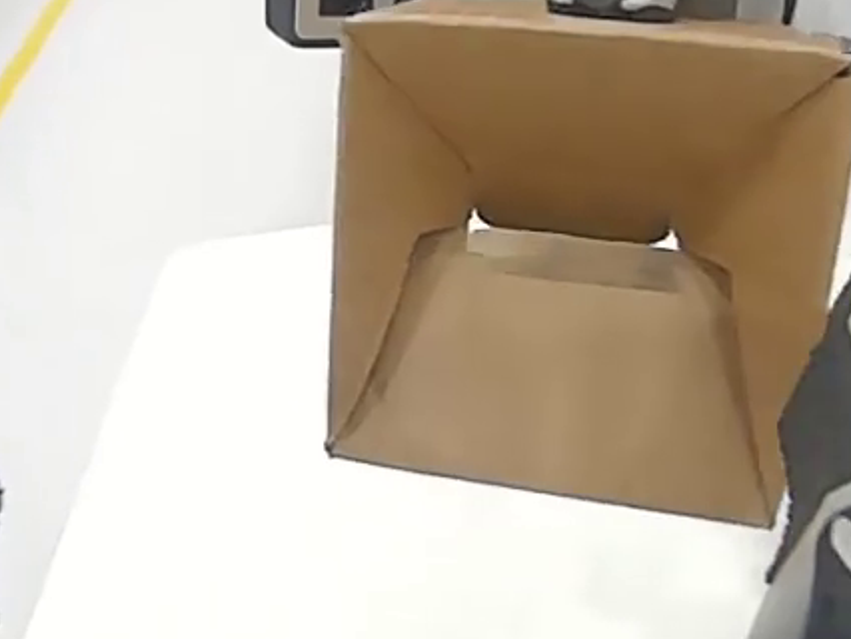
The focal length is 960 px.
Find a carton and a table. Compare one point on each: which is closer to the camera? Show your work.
Carton: at (582, 282), depth ≈ 17.8 cm
Table: at (158, 442), depth ≈ 73.7 cm
Comparison: 17.8 < 73.7
Closer to the camera: carton
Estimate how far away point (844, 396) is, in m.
0.102
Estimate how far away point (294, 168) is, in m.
1.965
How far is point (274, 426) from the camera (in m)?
0.706
